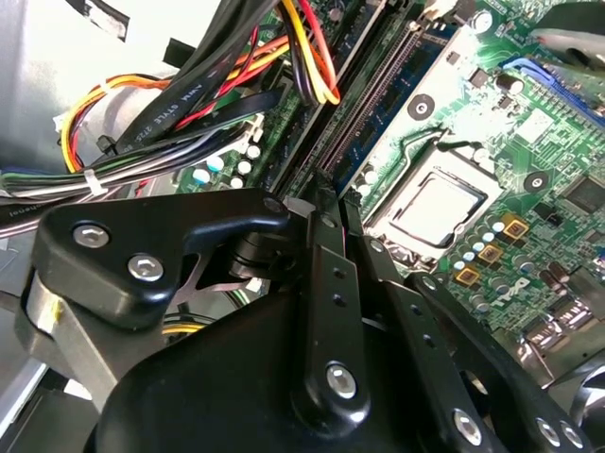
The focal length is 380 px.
Q: Tell me whether the point at [59, 157] is closer to the camera than the point at [87, 372]. Return a boolean.
A: false
Q: Find the distance between the point at [574, 244] and the camera. Reply in plain English.
A: In camera coordinates, the point at [574, 244] has a depth of 21 centimeters.
Q: From the camera, how far is the point at [330, 380]? Reply in plain English.
A: The point at [330, 380] appears at a camera distance of 6 centimeters.
Q: Checking: how far is the point at [440, 142] from the point at [242, 385]? Reply in plain English.
A: The 3D distance between the point at [440, 142] and the point at [242, 385] comes to 15 centimeters.
